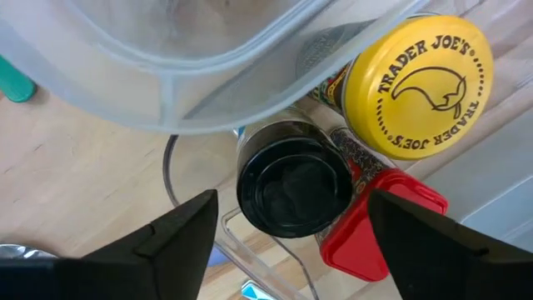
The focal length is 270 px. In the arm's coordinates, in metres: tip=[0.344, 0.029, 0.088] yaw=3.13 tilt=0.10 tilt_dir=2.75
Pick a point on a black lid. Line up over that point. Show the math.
Black lid: pixel (293, 189)
Spot straight below the gripper: (293, 200)
Offset right in the image ≈ 0.000 m
Offset up in the image ≈ 0.007 m
Image right, in the arm's axes = (cos(yaw), sin(yaw)) = (cos(3.13), sin(3.13)) = (-1.000, 0.012)
Image up, in the arm's axes = (-sin(yaw), cos(yaw)) = (-0.012, -1.000)
Move = offset right × image right + offset up × image up = 0.000 × (-1.000, 0.012) + 0.007 × (-0.012, -1.000) = (0.000, -0.007) m
Goal = tip + move = (0.344, 0.029) + (0.000, -0.007) = (0.344, 0.022) m
Length of the move = √(0.000² + (-0.007)²) = 0.007 m
Lined up before moving (within 0.02 m)? 0.007 < 0.02, so yes
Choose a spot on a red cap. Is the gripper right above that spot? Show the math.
Red cap: pixel (354, 245)
Spot straight below the gripper: (293, 200)
Offset right in the image ≈ 0.041 m
Offset up in the image ≈ -0.049 m
Image right, in the arm's axes = (cos(yaw), sin(yaw)) = (cos(3.13), sin(3.13)) = (-1.000, 0.012)
Image up, in the arm's axes = (-sin(yaw), cos(yaw)) = (-0.012, -1.000)
Move = offset right × image right + offset up × image up = 0.041 × (-1.000, 0.012) + (-0.049) × (-0.012, -1.000) = (-0.040, 0.049) m
Goal = tip + move = (0.344, 0.029) + (-0.040, 0.049) = (0.304, 0.078) m
Length of the move = √((-0.040)² + 0.049²) = 0.063 m
Lined up (within 0.02 m)? 0.063 ≥ 0.02, so no
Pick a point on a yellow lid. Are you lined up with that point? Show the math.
Yellow lid: pixel (416, 86)
Spot straight below the gripper: (293, 200)
Offset right in the image ≈ 0.038 m
Offset up in the image ≈ 0.045 m
Image right, in the arm's axes = (cos(yaw), sin(yaw)) = (cos(3.13), sin(3.13)) = (-1.000, 0.012)
Image up, in the arm's axes = (-sin(yaw), cos(yaw)) = (-0.012, -1.000)
Move = offset right × image right + offset up × image up = 0.038 × (-1.000, 0.012) + 0.045 × (-0.012, -1.000) = (-0.039, -0.045) m
Goal = tip + move = (0.344, 0.029) + (-0.039, -0.045) = (0.305, -0.016) m
Length of the move = √((-0.039)² + (-0.045)²) = 0.060 m
Lined up (within 0.02 m)? 0.060 ≥ 0.02, so no
